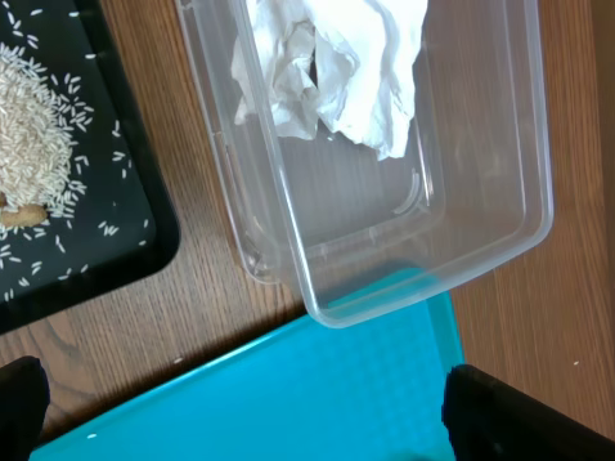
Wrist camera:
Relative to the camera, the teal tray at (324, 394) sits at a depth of 35.5 cm.
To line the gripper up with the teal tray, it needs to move 6.6 cm to the right.
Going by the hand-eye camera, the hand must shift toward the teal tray down.
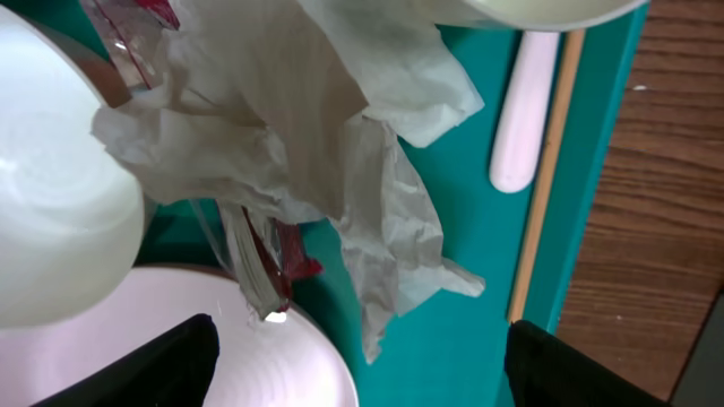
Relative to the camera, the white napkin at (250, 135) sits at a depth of 10.7 cm.
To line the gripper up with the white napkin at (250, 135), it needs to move 3.2 cm to the left.
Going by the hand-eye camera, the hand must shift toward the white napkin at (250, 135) up.
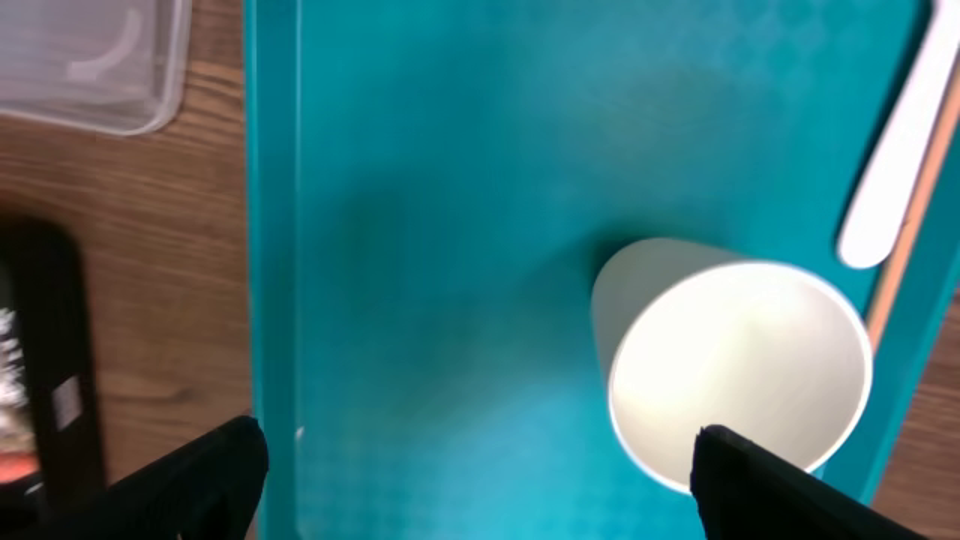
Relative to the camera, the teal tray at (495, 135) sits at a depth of 20.8 cm.
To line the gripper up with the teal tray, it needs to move 0.6 cm to the right.
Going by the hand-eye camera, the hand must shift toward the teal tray up.
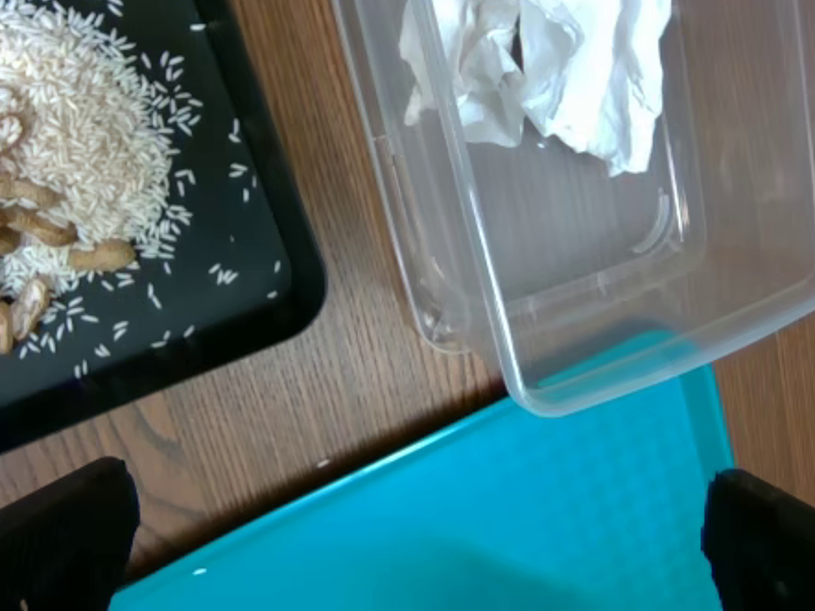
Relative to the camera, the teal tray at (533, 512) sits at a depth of 35.5 cm.
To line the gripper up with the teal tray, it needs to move 6.6 cm to the right.
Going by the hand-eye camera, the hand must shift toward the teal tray down.
